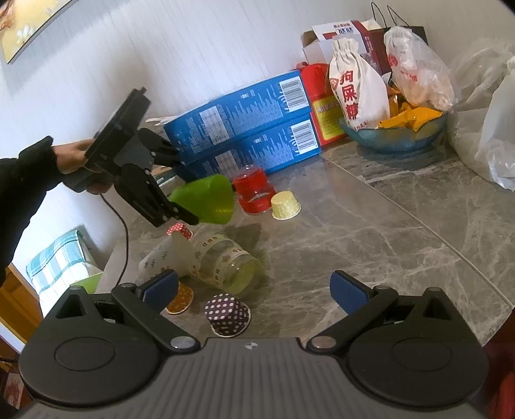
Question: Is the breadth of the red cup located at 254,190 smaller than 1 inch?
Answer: no

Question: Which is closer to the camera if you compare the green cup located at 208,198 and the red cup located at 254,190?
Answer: The green cup is nearer.

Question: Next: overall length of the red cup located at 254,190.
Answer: 3.3 inches end to end.

